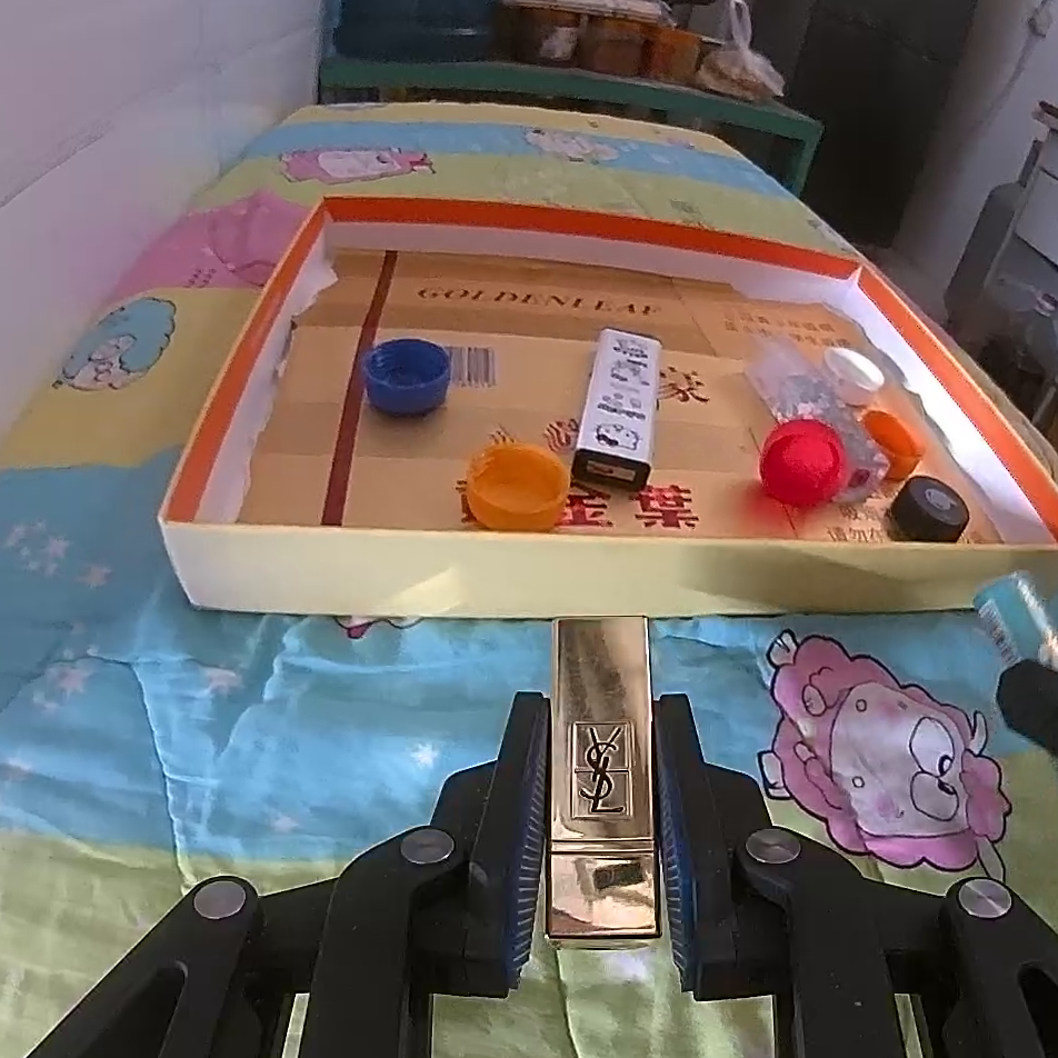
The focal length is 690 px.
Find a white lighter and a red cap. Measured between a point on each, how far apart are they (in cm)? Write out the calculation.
White lighter: at (617, 409), depth ≈ 23.2 cm
Red cap: at (800, 461), depth ≈ 22.6 cm
Gap across the image ≈ 6.5 cm
Depth gap = 23.2 - 22.6 = 0.6 cm
Straight-line distance = sqrt(gap across the image^2 + depth gap^2) = sqrt(6.5^2 + 0.6^2) = 6.5 cm
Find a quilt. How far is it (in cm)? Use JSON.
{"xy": [65, 720], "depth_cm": 12.8}
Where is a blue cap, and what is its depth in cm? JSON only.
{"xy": [406, 376], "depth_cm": 22.8}
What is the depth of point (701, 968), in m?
0.065
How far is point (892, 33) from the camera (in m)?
1.567
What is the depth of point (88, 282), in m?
0.249
